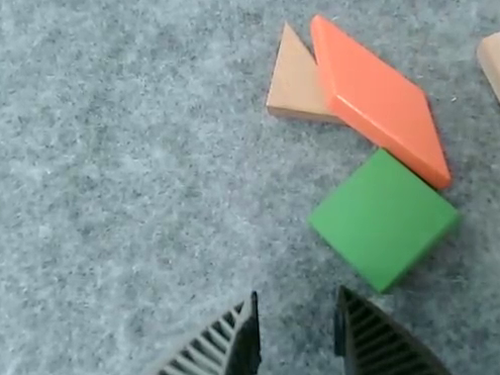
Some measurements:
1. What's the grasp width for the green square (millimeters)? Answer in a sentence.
The green square measures 34 mm across.
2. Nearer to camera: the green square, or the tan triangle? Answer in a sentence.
From the camera's viewpoint, the closer of the green square and the tan triangle is the green square.
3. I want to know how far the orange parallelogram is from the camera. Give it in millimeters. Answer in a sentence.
From the viewpoint of this photo, the orange parallelogram is 149 mm away.
